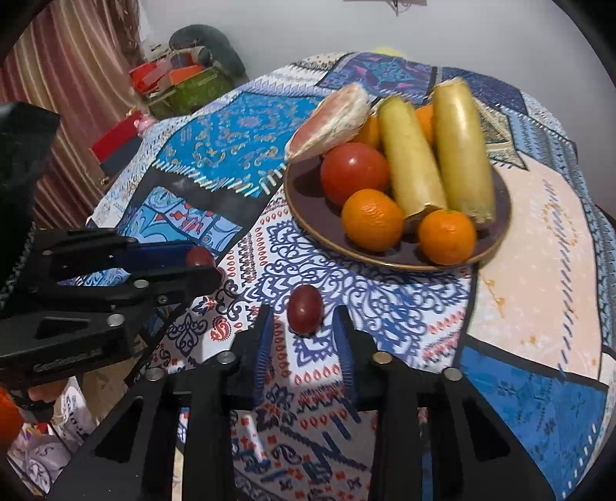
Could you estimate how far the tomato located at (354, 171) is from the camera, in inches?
5.6 inches

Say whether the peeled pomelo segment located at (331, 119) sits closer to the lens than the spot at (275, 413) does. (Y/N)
N

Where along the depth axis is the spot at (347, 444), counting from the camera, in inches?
3.4 inches

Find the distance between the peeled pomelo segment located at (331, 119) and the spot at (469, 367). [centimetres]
18.0 centimetres

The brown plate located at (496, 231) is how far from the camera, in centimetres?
11.9 centimetres

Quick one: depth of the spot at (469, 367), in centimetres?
9.7 centimetres

